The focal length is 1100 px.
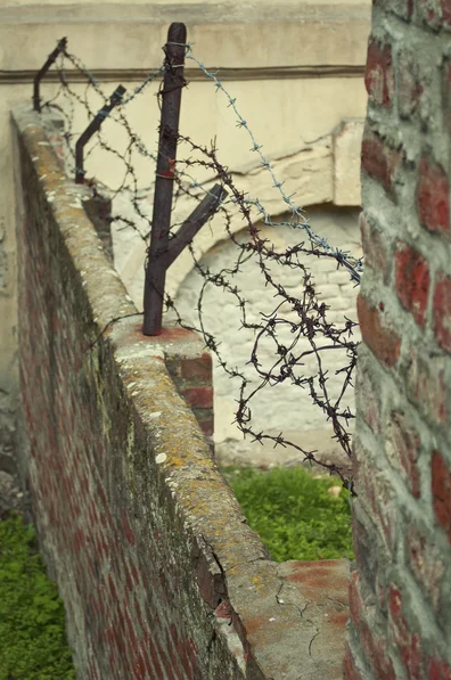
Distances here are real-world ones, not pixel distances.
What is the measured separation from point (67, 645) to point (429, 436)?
16.2 feet

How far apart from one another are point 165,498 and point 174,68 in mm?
1497

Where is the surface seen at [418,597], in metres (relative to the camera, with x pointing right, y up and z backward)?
(0.27, -0.36, -1.55)

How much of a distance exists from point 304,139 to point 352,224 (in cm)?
86

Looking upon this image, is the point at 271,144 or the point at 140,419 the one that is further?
the point at 271,144

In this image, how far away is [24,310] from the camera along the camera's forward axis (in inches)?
278

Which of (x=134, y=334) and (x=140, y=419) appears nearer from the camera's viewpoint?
(x=140, y=419)

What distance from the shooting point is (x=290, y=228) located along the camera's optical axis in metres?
8.00

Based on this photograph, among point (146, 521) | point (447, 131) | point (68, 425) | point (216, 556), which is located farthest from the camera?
point (68, 425)

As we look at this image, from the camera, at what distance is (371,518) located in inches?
68.7

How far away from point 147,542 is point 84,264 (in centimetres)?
163

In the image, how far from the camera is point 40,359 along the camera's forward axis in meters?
6.16

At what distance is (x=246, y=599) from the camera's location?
2438 millimetres

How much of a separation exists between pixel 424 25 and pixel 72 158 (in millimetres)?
5945

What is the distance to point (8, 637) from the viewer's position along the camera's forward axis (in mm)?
6138

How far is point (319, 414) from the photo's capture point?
8.46m

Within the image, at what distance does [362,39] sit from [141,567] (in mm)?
4971

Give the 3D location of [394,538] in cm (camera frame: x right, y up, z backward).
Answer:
(25, -29, -164)

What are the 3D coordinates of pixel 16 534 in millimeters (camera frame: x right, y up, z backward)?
(-1393, -1298, -7344)

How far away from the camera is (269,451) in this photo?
831 centimetres

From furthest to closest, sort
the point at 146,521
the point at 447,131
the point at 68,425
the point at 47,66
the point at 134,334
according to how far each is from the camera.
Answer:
1. the point at 47,66
2. the point at 68,425
3. the point at 134,334
4. the point at 146,521
5. the point at 447,131

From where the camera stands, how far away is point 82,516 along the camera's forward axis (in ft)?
15.7

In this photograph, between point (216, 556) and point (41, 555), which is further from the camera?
point (41, 555)
